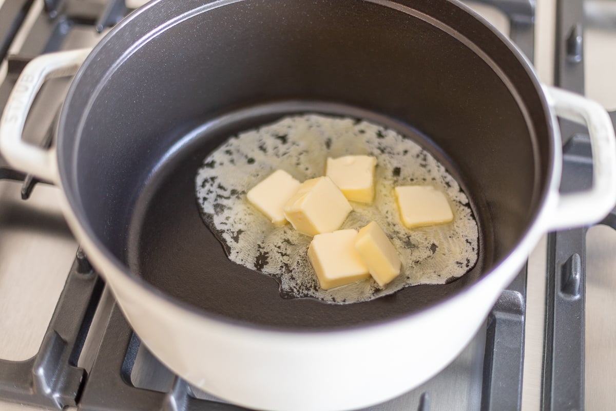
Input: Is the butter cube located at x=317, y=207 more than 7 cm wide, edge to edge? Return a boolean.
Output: False
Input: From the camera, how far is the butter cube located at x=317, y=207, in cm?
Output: Approx. 42.6 cm
